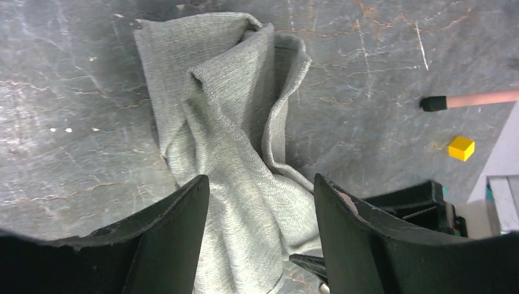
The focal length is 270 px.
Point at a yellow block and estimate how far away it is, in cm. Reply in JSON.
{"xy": [462, 146], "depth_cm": 41.5}
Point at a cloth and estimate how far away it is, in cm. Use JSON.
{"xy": [226, 68], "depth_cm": 14.8}
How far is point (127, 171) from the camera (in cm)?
18.3
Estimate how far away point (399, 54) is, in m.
0.283
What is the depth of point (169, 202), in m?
0.103
